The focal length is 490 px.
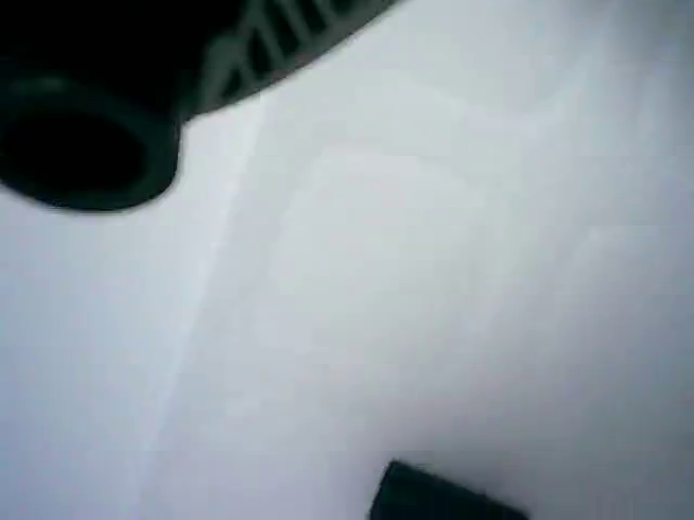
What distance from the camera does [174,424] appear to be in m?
0.252

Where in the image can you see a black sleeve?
(439, 499)
